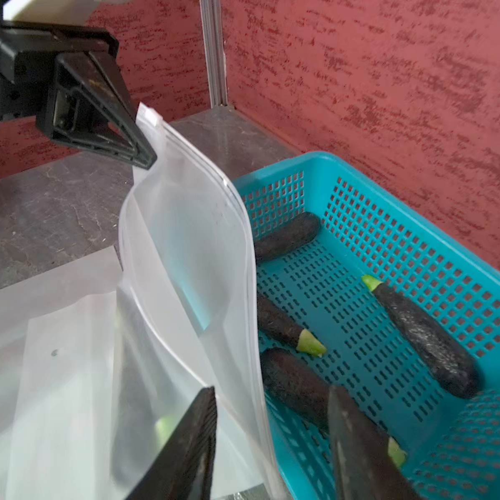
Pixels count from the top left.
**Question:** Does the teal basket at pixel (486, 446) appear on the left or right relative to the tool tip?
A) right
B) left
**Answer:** A) right

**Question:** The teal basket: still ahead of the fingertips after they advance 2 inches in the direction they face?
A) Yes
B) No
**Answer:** A) Yes

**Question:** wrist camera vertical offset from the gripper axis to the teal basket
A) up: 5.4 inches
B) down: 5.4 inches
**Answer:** B) down: 5.4 inches

